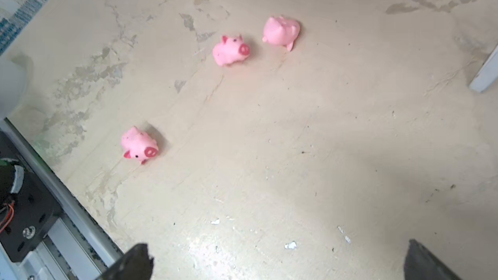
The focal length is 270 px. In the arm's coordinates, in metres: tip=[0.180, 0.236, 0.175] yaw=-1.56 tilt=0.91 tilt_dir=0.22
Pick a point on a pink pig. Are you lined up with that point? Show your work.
Pink pig: pixel (141, 148)
Going straight down, the gripper lands at: (322, 246)
Error right in the image: about -0.189 m
Error up in the image: about 0.093 m
Image right, in the arm's axes = (cos(yaw), sin(yaw)) = (cos(-1.56), sin(-1.56)) = (0.011, -1.000)
Image up, in the arm's axes = (-sin(yaw), cos(yaw)) = (1.000, 0.011)
Move = error right * image right + error up * image up = -0.189 * (0.011, -1.000) + 0.093 * (1.000, 0.011) = (0.091, 0.190) m
Goal = tip + move = (0.180, 0.236) + (0.091, 0.190) = (0.271, 0.426) m
Length of the move = sqrt(0.091^2 + 0.190^2) = 0.211 m
Lined up (within 0.02 m)? 0.211 >= 0.02, so no
